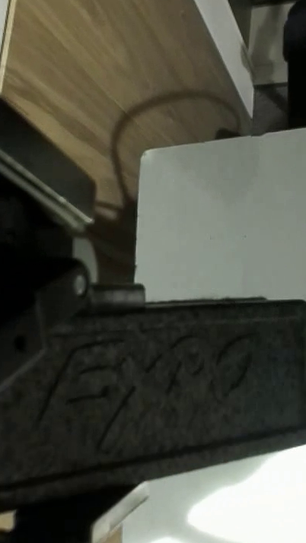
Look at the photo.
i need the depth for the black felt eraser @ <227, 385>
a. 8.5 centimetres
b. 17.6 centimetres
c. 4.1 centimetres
b.
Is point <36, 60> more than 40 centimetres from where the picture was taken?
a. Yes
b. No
a.
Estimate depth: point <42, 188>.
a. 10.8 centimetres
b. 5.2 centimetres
a.
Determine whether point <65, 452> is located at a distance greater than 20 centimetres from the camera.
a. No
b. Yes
a.
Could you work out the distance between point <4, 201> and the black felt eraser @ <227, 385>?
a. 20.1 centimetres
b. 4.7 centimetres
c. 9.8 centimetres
c.
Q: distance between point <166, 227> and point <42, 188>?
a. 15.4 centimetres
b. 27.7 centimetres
b.
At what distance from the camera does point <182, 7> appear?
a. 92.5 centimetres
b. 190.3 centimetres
a.
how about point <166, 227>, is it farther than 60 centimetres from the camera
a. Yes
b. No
b.
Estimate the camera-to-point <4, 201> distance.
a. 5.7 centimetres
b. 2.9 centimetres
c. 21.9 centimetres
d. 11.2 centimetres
d.
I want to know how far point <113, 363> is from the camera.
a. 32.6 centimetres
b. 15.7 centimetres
b.
